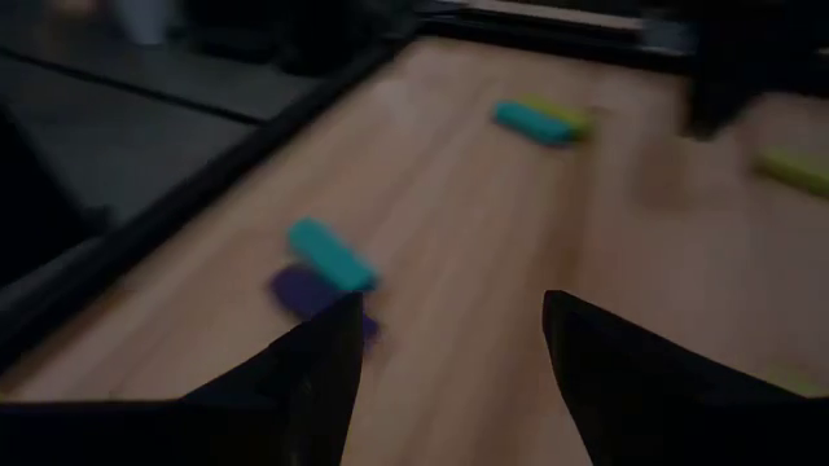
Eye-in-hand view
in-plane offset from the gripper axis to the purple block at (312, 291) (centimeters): 7.3 left, 6.2 down
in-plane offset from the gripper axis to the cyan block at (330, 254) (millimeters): 67 left, 49 down
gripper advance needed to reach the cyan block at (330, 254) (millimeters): 157
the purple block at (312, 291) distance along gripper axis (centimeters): 12.9
